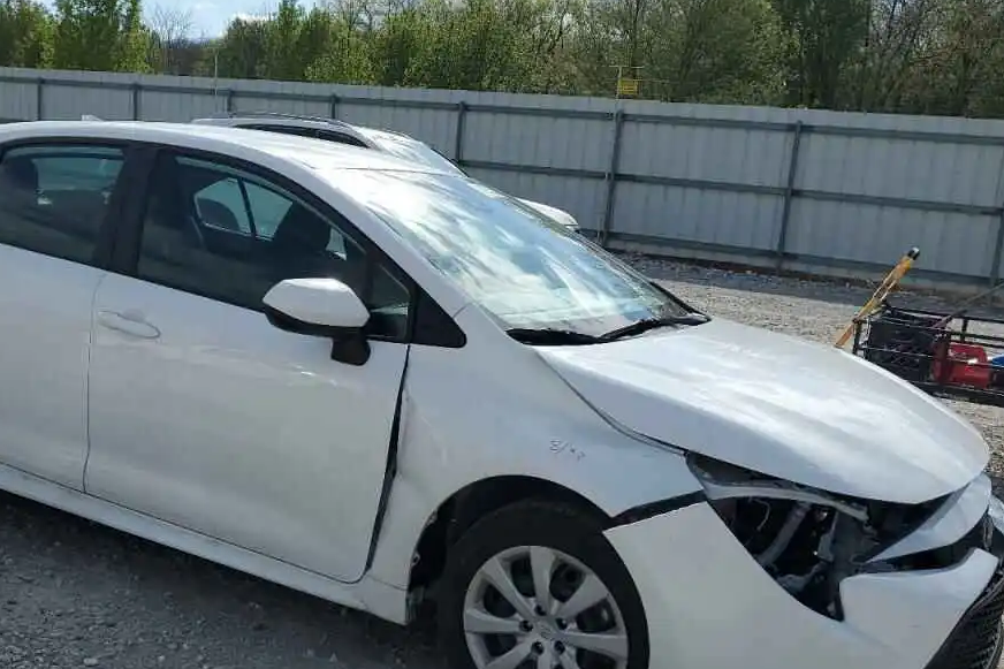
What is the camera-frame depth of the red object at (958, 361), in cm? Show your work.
Opposite edges: (933, 369), (990, 369)
Real size across the view ≈ 33.4 cm
Size in the image = 990 − 933 = 57 px
Focal length ≈ 1150 px
Distance = focal length × real size / size in the image = 1150 × 33.4 / 57 = 673.9 cm
